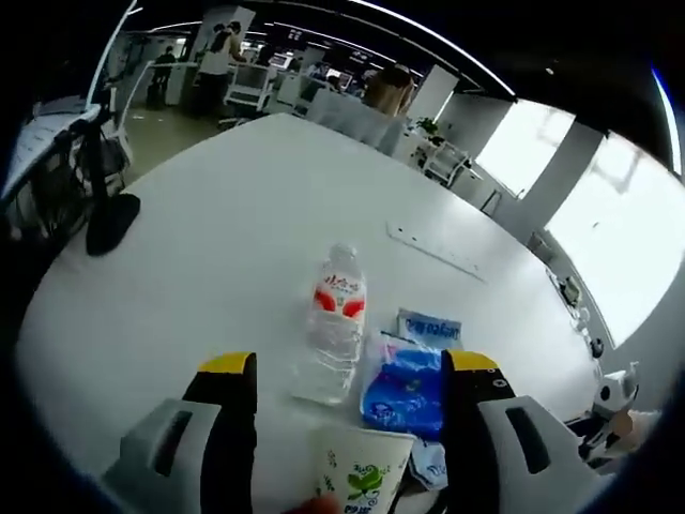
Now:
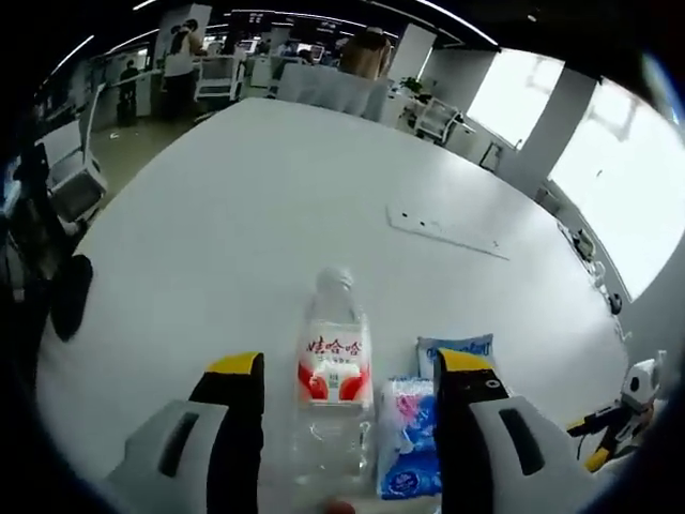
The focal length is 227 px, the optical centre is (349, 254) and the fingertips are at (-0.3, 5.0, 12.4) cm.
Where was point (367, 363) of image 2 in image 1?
[364, 299]
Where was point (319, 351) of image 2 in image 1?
[332, 283]
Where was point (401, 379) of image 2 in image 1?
[387, 334]
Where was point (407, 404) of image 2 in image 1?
[390, 349]
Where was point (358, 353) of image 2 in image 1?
[357, 290]
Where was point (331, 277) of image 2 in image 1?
[341, 250]
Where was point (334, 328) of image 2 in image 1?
[343, 273]
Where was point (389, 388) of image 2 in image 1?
[376, 333]
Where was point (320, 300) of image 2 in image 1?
[331, 264]
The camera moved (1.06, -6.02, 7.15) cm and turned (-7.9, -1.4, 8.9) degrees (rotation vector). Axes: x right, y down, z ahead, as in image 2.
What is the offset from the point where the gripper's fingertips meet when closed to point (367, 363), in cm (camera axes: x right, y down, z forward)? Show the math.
Match in image 1: (364, 299)
Lens distortion: too large to triangulate
Estimated depth ≈ 13.4 cm
Right of the camera ≈ 1.2 cm
Down from the camera ≈ 7.0 cm
From the fingertips = (right, down, depth) - fingertips = (1.2, 7.0, 13.4) - (-0.3, 5.0, 12.4) = (1.5, 2.0, 1.0) cm
Would the fingertips close on that exact spot? no
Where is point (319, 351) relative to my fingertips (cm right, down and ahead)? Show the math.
Match in image 1: (332, 283)
Lens distortion: small
Without the rotation = (332, 283) rotated by (7.9, 1.4, -8.9) degrees = (340, 253)
Shift in y = 253 - 351 = -98 px
Pixels from centre = 253 - 254 = -1 px
Depth = (focal length × move down - pixels from centre × move ahead) / shift = (227 × (-6.02) - (-1) × 7.15) / (-98) = (-1366.54 - (-7.15)) / (-98) = -1359.39 / (-98) = 13.9 cm
Right of the camera ≈ -2.0 cm
Down from the camera ≈ 6.4 cm
From the fingertips = (right, down, depth) - fingertips = (-2.0, 6.4, 13.9) - (-0.3, 5.0, 12.4) = (-1.7, 1.4, 1.5) cm
Would the fingertips close on that exact spot? maybe
